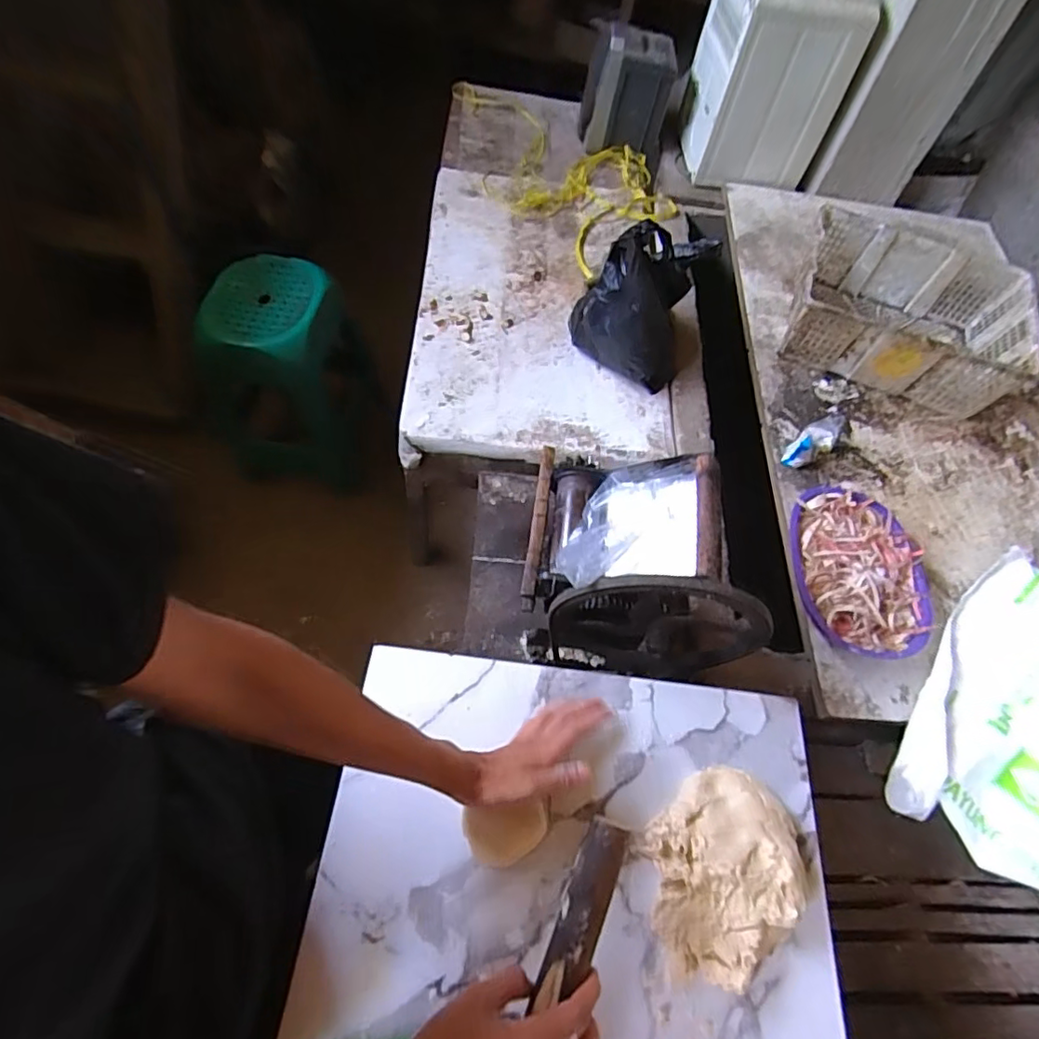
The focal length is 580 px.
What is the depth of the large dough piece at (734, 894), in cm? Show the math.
Endpoints: (723, 765), (723, 990)
Actual span ≈ 21.7 cm
Apparent span = 990 − 765 = 225 px
Distance from the camera = focal length × actual span ÷ apparent span = 580 × 21.7 ÷ 225 = 55.9 cm
